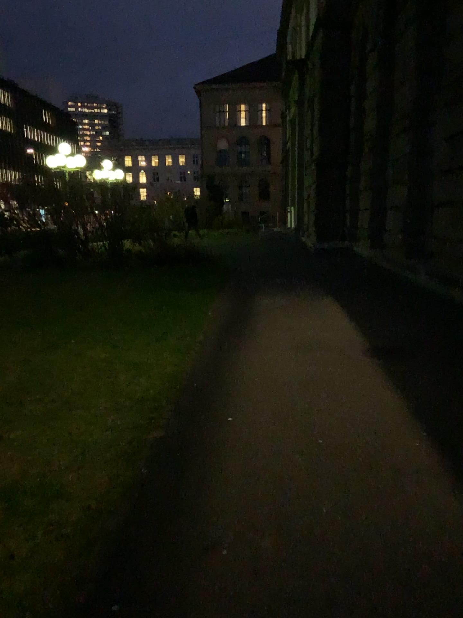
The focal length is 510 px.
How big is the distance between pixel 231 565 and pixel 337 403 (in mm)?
1826

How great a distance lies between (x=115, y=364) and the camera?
4652 millimetres

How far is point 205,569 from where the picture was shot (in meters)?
2.12

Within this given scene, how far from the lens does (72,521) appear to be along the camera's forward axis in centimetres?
244

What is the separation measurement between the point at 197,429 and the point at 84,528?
1142mm

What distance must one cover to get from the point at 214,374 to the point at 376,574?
2534mm

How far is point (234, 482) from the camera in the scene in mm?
2754

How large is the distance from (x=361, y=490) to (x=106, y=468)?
55.8 inches

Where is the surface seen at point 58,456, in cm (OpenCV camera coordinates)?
(-103, 92, 304)

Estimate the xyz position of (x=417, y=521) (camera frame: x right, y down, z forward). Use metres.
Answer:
(0.87, 1.02, 2.38)

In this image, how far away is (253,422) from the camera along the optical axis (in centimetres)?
349

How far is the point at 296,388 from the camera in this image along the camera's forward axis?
4059mm

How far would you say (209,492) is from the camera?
105 inches

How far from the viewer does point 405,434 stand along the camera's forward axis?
3.21 metres

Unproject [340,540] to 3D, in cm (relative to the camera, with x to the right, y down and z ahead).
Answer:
(49, 106, 227)

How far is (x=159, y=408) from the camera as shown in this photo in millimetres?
3766
